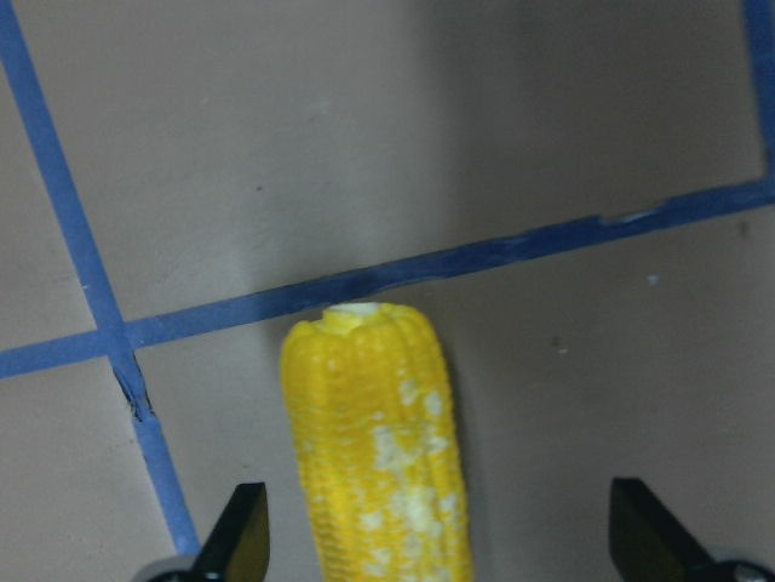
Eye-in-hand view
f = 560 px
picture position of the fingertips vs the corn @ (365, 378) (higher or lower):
lower
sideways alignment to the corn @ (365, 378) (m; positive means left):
0.020
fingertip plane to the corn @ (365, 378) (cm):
0.6
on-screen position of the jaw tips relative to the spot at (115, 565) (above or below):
above
